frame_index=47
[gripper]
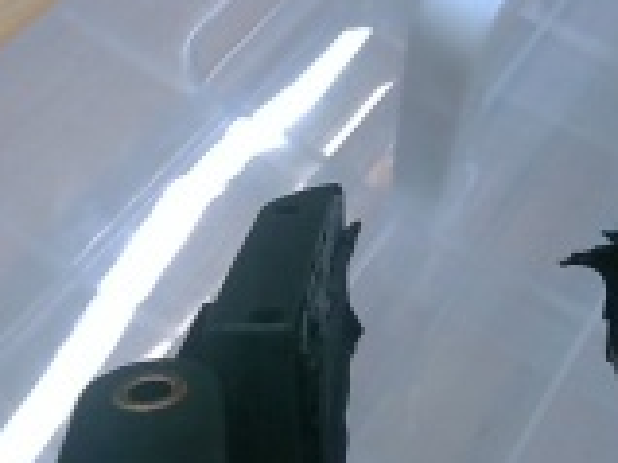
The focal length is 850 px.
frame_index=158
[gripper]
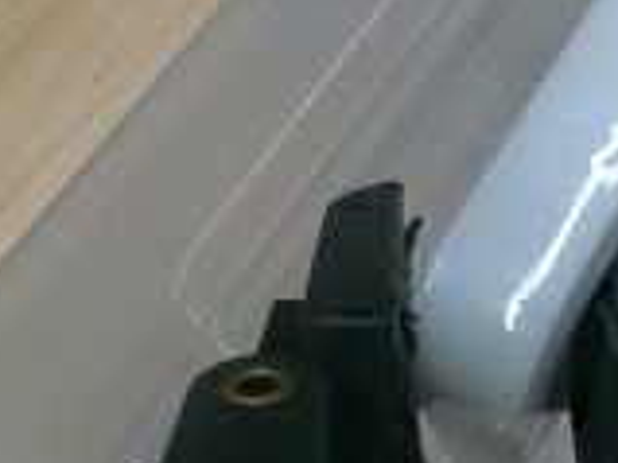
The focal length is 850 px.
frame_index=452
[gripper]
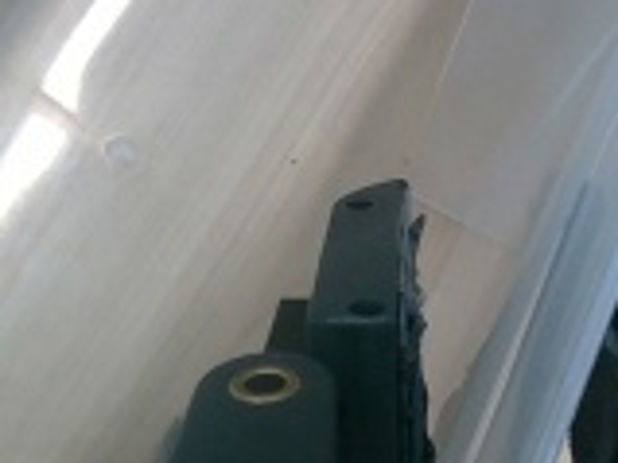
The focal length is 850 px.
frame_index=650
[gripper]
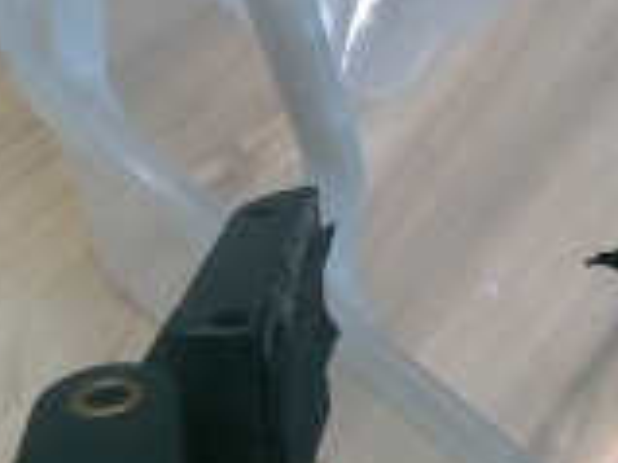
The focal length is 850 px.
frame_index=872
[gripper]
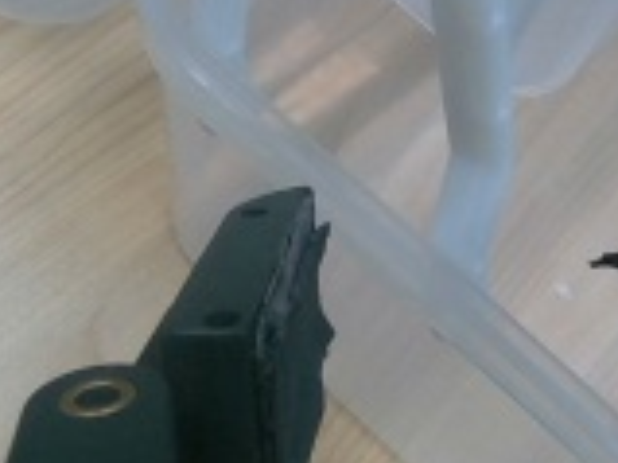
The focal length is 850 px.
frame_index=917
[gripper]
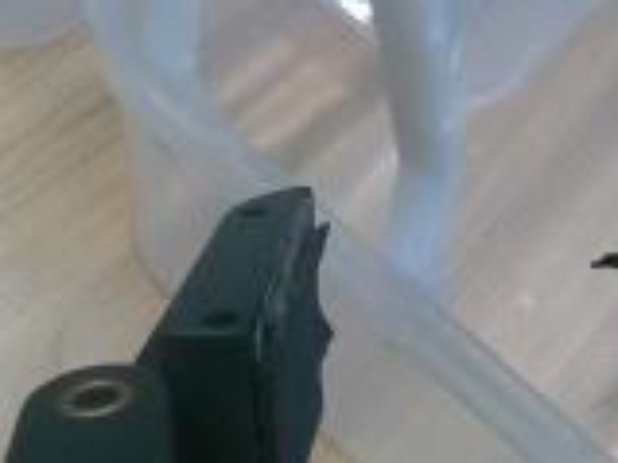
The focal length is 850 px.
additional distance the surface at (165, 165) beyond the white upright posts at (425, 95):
6.3 centimeters
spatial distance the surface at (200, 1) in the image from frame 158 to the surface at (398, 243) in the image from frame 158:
30.2 centimeters
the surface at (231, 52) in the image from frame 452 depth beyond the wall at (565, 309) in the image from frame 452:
10.5 centimeters
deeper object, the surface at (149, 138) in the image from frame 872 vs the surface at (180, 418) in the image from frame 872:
the surface at (149, 138) in the image from frame 872
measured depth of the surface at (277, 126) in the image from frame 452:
18.0 centimeters
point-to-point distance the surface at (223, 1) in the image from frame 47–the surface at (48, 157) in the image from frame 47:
11.9 centimeters
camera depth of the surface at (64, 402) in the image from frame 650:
7.6 centimeters
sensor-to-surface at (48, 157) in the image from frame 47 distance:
39.5 centimeters
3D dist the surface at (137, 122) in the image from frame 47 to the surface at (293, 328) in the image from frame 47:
33.7 centimeters
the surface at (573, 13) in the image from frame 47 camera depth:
42.6 centimeters
